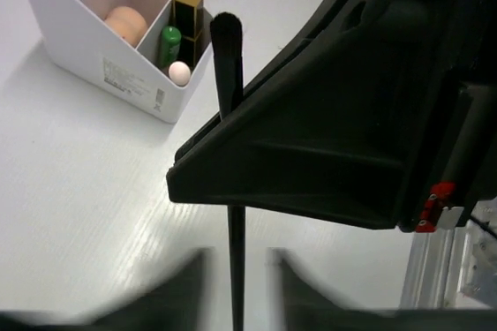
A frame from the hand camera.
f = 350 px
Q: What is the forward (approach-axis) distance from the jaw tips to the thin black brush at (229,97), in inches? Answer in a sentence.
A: To be level with the thin black brush at (229,97), the gripper must still advance 0.7 in.
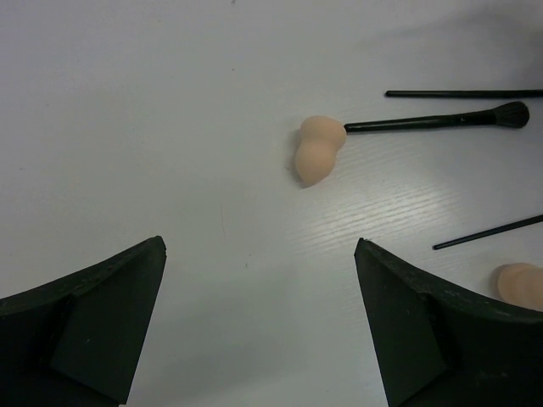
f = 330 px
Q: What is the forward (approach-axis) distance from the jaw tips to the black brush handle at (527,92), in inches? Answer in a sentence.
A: To be level with the black brush handle at (527,92), the gripper must still advance 7.7 in.
